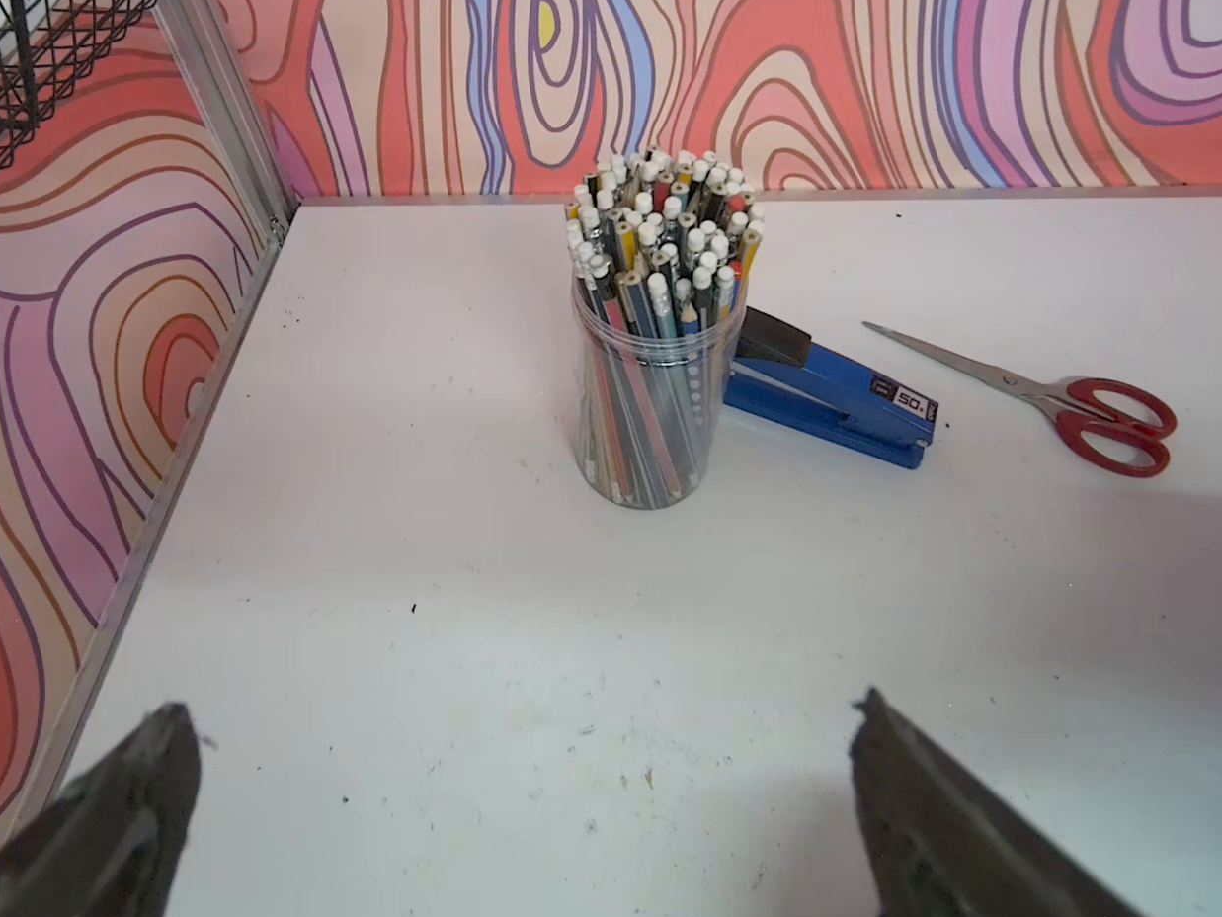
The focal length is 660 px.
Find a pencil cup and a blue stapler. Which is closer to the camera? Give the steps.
Pencil cup: pixel (646, 382), depth ≈ 32.0 cm
Blue stapler: pixel (798, 382), depth ≈ 40.6 cm
Depths: 32.0 < 40.6
Closer: pencil cup
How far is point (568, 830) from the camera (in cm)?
31.4
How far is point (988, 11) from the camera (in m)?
0.478
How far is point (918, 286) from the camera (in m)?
0.497
